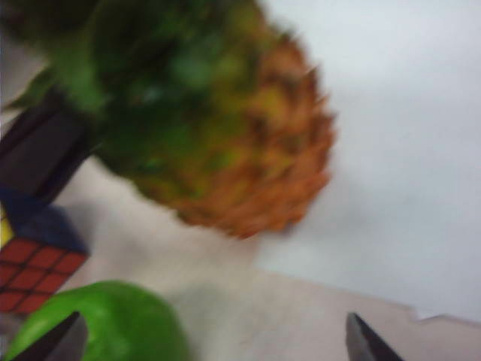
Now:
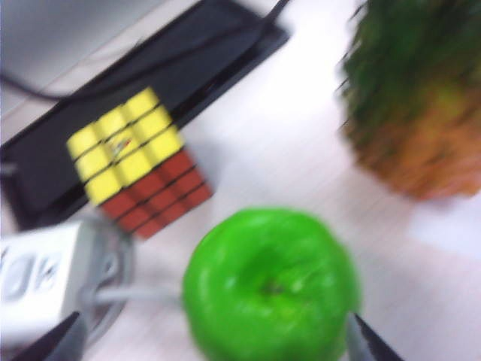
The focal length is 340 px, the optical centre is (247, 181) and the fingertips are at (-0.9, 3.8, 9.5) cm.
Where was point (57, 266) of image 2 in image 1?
out of view
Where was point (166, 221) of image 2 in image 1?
[47, 292]
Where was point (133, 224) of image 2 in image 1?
[10, 304]
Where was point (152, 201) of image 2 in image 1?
[11, 285]
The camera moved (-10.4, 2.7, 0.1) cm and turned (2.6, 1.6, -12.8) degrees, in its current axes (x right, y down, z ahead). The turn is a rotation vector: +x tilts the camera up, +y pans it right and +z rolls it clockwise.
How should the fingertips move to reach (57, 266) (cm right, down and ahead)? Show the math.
In image 1: out of view, so can't triangulate
Depth ≈ 18.1 cm
Right of the camera = (x - centre x) * depth / focal length = (57 - 247) * 18.1 / 340 = -10.1 cm
Down from the camera = (y - centre y) * depth / focal length = (266 - 181) * 18.1 / 340 = 4.5 cm
From the fingertips = (right, down, depth) - fingertips = (-10.1, 4.5, 18.1) - (-0.9, 3.8, 9.5) = (-9.2, 0.7, 8.6) cm
Would closing now pinch that exact spot? no
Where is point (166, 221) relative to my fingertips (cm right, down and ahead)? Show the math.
In image 1: (47, 292)
Lens distortion: small
With the camera's turn undone = (47, 292) rotated by (-2.6, -1.6, 12.8) degrees = (9, 261)
Parallax in x = 9 - 166 = -157 px
Pixels from centre = 9 - 247 = -238 px
Depth = (focal length * move right - pixels from centre * move ahead) / parallax = (340 * (-10.4) - (-238) * 0.1) / (-157) = (-3536 - (-23.8)) / (-157) = -3512.2 / (-157) = 22.4 cm
Right of the camera = (x - centre x) * depth / focal length = (166 - 247) * 22.4 / 340 = -5.3 cm
Down from the camera = (y - centre y) * depth / focal length = (221 - 181) * 22.4 / 340 = 2.6 cm
From the fingertips = (right, down, depth) - fingertips = (-5.3, 2.6, 22.4) - (-0.9, 3.8, 9.5) = (-4.4, -1.2, 12.9) cm
Would closing now pinch that exact spot? no
